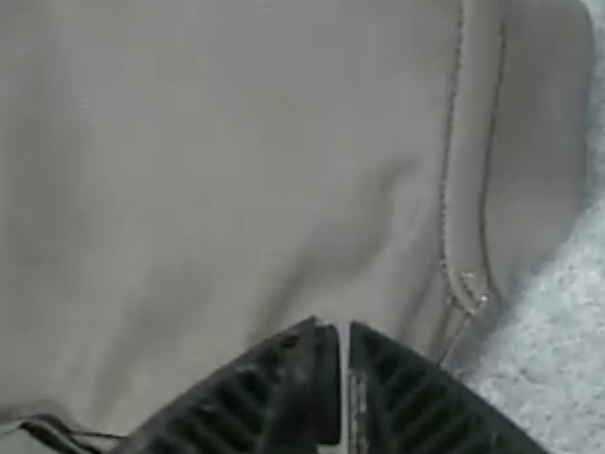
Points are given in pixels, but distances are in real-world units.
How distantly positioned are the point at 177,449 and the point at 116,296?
99mm

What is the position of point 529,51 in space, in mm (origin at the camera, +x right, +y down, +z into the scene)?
(43, -33, 166)

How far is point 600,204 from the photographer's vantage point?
18.1 centimetres

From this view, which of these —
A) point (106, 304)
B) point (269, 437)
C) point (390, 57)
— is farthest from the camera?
point (106, 304)

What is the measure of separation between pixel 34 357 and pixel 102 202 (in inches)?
1.71

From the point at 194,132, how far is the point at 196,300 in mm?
37

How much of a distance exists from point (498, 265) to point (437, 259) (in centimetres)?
1.4

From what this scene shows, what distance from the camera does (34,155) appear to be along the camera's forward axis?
188 millimetres

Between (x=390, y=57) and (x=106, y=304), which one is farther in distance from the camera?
(x=106, y=304)

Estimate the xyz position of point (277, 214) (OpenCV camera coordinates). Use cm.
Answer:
(-0.5, -0.3, 18.5)

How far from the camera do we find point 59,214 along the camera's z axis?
0.193 meters

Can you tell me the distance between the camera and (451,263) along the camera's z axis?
0.593ft

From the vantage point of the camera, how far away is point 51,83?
18.2cm

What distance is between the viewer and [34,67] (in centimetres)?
18.1

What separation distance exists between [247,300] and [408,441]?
8.9 cm

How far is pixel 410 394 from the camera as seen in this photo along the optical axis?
0.117 m

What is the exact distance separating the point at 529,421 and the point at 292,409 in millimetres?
108

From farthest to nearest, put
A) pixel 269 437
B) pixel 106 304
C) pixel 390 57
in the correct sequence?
pixel 106 304 > pixel 390 57 > pixel 269 437

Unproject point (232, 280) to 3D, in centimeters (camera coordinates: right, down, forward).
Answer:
(-1.5, 1.1, 19.1)

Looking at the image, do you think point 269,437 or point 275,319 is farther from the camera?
point 275,319

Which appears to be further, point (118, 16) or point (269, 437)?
point (118, 16)

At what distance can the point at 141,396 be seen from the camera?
0.684 ft

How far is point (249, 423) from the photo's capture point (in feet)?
0.365
